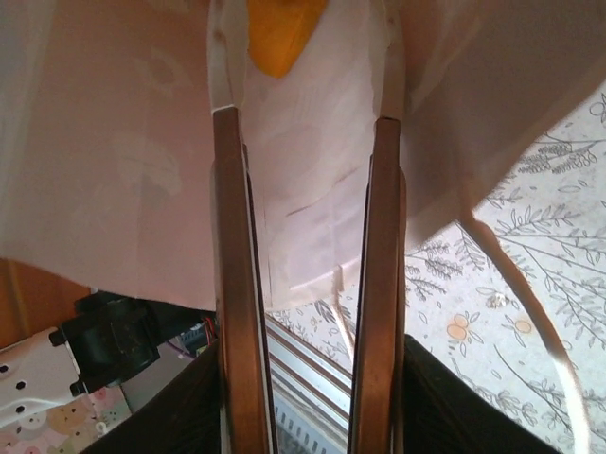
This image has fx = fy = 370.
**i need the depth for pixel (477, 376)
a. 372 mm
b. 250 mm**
b

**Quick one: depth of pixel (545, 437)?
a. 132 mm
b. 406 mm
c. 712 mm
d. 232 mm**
d

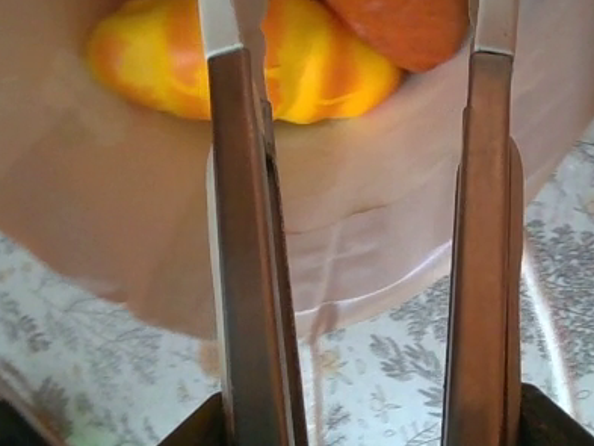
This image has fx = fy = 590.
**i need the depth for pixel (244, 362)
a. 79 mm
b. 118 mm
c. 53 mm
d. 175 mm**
a

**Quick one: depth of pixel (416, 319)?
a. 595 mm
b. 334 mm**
b

